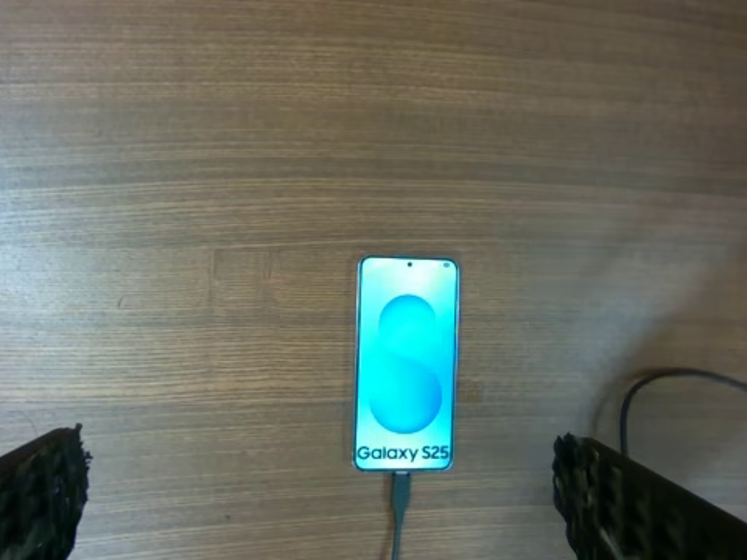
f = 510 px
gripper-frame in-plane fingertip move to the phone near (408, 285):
5 centimeters to the right and 8 centimeters down
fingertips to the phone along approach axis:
24 centimeters
